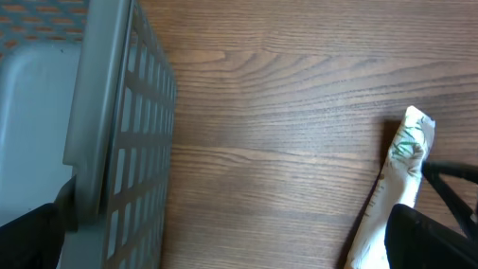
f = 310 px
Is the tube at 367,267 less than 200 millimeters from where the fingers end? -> Nope.
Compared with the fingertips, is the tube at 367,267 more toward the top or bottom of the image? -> Bottom.
